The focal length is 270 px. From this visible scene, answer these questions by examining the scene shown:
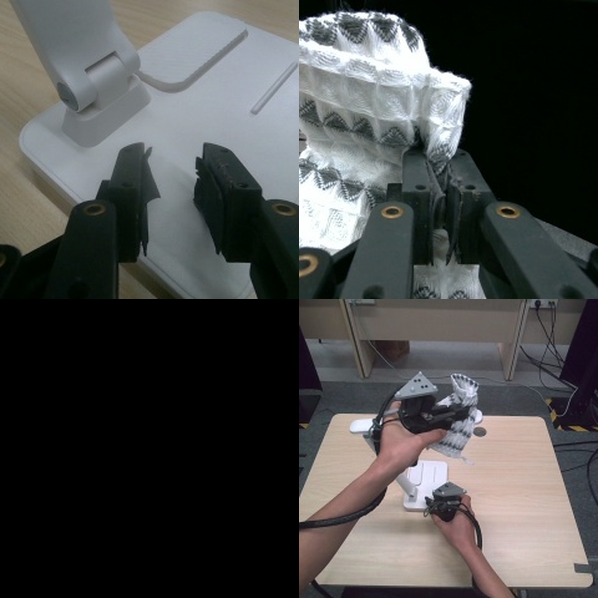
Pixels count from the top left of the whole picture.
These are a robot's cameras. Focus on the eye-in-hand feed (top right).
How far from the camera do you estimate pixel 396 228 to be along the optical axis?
6.2 centimetres

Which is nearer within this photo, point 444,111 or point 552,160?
point 444,111

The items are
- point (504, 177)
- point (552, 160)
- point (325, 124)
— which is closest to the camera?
point (325, 124)

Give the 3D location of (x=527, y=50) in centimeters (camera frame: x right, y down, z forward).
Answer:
(26.3, -33.4, 95.0)

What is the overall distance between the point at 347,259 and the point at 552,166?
1103 millimetres

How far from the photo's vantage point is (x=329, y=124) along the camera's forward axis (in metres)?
0.122

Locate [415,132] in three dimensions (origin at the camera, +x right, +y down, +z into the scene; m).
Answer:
(-0.014, -0.007, 0.109)

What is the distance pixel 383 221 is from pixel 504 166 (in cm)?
113.7

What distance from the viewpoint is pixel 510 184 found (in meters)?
1.202

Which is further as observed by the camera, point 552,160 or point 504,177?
point 504,177

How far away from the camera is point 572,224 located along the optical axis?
116.9 centimetres

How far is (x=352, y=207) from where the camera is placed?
0.402ft

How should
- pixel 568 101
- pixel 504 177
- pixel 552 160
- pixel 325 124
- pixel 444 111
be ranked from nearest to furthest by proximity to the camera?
pixel 444 111
pixel 325 124
pixel 568 101
pixel 552 160
pixel 504 177

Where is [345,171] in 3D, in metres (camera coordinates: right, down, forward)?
(-0.052, 0.011, 0.131)

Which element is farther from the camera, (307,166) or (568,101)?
(568,101)

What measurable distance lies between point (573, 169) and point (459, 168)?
1.067 metres

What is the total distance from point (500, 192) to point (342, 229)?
1.169 metres

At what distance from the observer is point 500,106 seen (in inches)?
42.21

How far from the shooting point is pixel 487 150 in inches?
46.24

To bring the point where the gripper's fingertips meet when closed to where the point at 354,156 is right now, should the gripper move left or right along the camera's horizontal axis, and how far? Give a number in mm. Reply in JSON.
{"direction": "left", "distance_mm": 41}

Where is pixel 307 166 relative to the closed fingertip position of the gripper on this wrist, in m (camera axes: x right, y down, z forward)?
(-0.071, 0.002, 0.023)

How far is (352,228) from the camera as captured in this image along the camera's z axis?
117 millimetres

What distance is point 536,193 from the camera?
45.94 inches

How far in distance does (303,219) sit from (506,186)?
114.4 cm

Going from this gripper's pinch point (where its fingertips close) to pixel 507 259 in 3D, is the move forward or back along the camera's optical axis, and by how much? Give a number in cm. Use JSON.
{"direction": "back", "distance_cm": 5.3}

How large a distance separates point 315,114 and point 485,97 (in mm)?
1003

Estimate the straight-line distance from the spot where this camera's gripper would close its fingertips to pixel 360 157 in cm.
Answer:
4.1
